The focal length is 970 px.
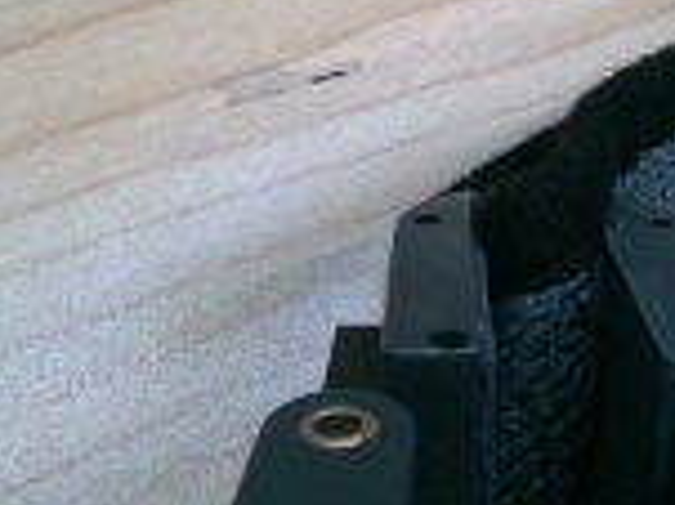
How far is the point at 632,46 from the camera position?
5.73 inches

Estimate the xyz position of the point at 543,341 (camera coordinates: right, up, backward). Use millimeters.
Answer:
(19, -8, -88)

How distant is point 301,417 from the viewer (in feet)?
0.24

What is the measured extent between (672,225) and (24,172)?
7.3 centimetres

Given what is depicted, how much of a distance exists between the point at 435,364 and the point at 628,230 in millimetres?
29

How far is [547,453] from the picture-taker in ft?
0.29

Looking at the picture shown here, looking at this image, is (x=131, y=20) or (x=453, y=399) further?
(x=131, y=20)

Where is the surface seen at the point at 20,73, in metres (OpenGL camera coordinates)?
(-0.039, 0.022, -0.123)

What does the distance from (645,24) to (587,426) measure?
0.274ft

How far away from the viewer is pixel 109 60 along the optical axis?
0.13 m

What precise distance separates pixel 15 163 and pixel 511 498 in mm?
69

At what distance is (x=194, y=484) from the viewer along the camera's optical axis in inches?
4.02

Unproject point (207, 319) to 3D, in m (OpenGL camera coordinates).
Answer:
(-0.014, -0.007, -0.111)

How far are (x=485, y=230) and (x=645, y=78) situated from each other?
4.0 centimetres

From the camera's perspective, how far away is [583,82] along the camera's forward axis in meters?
0.14

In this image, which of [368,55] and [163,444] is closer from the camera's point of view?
[163,444]

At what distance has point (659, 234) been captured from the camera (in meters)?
0.09

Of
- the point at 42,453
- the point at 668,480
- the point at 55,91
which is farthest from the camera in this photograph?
the point at 55,91

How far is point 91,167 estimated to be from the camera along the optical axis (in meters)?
0.12

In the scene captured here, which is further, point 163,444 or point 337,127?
point 337,127

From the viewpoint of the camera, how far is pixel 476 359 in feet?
0.25

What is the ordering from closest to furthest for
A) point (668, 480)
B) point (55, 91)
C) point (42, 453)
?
point (668, 480) < point (42, 453) < point (55, 91)

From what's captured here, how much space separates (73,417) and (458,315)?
1.78 inches
